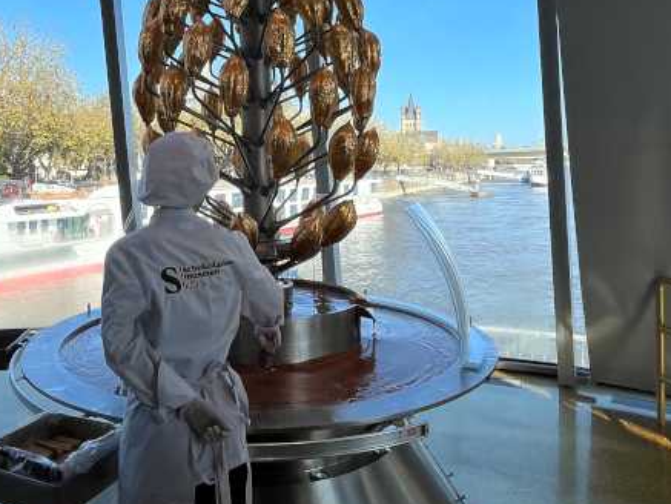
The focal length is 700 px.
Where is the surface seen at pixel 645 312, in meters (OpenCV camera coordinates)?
(2.08, 0.40, 5.00)

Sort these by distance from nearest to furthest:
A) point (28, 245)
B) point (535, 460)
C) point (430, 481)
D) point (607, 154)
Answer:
point (430, 481)
point (535, 460)
point (607, 154)
point (28, 245)

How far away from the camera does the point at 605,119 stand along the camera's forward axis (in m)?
4.85

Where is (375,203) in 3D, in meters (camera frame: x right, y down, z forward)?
(0.32, -0.42, 5.92)

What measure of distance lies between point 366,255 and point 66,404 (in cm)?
382

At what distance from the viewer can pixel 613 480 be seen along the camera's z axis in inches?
154

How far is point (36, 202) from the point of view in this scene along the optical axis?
6.16 metres

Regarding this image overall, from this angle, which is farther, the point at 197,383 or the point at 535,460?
the point at 535,460

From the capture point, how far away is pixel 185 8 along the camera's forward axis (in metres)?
3.41

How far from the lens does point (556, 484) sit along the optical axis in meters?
3.85

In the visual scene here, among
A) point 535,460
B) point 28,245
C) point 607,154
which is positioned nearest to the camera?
point 535,460

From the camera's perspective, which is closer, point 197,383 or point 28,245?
point 197,383

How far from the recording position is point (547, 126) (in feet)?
16.7

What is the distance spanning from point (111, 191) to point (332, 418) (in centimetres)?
443

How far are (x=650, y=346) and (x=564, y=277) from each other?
700mm

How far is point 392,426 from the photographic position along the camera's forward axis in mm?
2643

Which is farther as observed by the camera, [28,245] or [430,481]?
[28,245]

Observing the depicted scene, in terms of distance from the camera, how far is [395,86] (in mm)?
5802

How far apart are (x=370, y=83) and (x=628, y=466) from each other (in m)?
2.53

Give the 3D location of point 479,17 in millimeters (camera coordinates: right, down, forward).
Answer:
(1131, -1862, 5548)

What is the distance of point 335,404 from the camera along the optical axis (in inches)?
102

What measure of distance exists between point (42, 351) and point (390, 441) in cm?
182

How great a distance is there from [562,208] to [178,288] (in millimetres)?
3781
